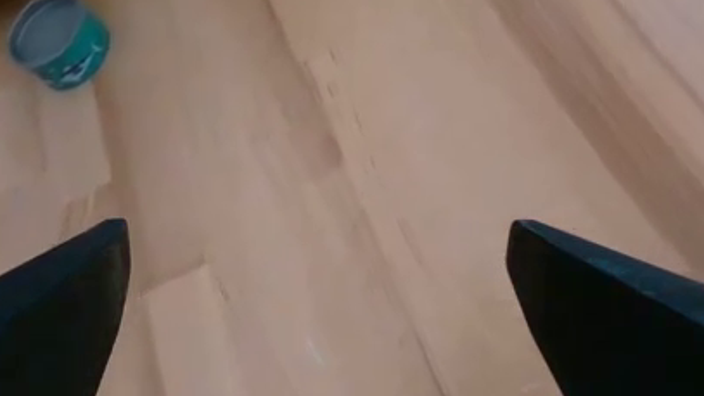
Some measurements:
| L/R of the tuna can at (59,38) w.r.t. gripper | Left. |
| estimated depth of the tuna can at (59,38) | 39.0 centimeters. |
